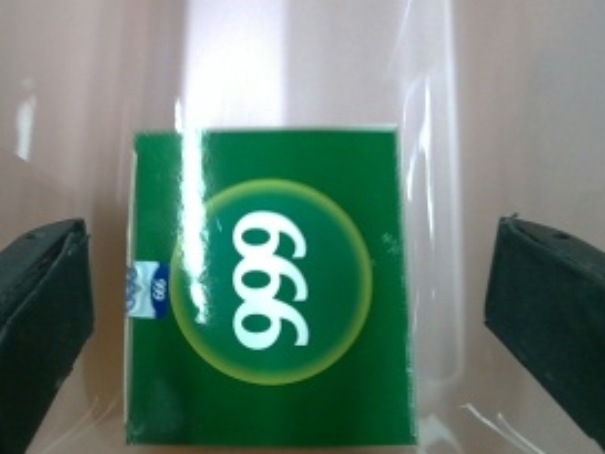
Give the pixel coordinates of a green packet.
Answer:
(273,286)

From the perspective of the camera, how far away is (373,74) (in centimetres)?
24.2

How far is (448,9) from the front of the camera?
0.250m

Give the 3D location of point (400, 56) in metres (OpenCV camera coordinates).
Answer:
(0.047, -0.085, 0.244)

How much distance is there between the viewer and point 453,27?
24.9cm

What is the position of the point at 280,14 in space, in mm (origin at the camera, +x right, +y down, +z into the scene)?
(-12, -109, 244)

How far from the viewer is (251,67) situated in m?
0.238

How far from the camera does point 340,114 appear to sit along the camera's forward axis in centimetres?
23.8

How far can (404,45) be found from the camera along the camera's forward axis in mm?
246

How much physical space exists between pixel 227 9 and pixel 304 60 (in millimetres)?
49

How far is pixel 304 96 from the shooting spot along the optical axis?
0.780 feet

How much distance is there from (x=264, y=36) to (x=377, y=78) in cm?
6.1

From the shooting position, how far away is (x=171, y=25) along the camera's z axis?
0.239 m
